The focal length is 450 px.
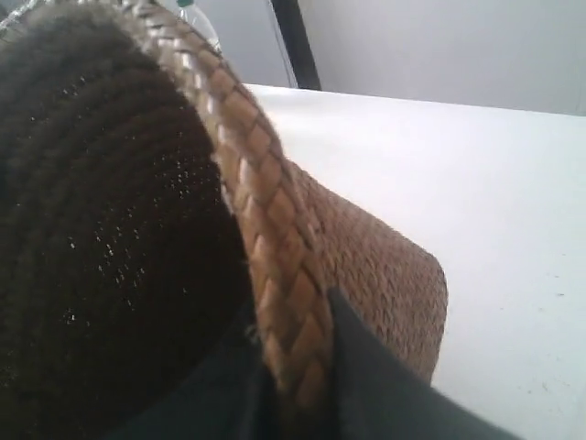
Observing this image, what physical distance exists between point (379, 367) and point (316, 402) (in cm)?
1.3

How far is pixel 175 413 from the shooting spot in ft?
0.208

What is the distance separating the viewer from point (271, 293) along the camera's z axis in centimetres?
8.2

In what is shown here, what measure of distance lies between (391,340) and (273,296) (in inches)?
3.80

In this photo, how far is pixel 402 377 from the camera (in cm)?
7.6

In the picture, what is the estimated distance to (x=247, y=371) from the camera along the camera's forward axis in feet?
0.251

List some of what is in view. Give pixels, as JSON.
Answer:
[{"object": "white table", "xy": [476, 183]}]

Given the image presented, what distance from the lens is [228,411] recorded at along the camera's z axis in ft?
0.212

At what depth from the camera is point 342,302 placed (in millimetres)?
105

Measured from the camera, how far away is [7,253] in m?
0.174

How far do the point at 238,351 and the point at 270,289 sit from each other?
0.51 inches

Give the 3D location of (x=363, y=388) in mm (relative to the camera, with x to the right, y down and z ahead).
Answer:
(10, 27, 72)

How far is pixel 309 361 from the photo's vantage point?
3.19 inches

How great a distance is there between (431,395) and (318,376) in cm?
2.0

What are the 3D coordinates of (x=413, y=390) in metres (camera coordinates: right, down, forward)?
(0.018, 0.027, 0.072)
